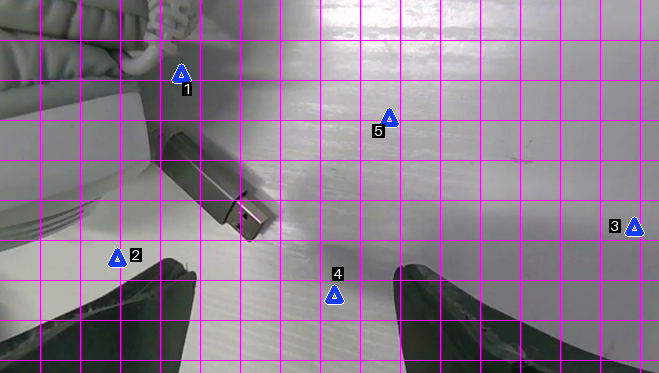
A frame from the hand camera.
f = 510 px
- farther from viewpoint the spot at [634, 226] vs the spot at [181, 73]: spot at [181, 73]
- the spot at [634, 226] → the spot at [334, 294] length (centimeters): 9.4
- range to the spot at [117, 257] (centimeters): 20.8
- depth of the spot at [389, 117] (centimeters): 15.9
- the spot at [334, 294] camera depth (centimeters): 17.8
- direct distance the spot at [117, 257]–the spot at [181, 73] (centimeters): 8.5
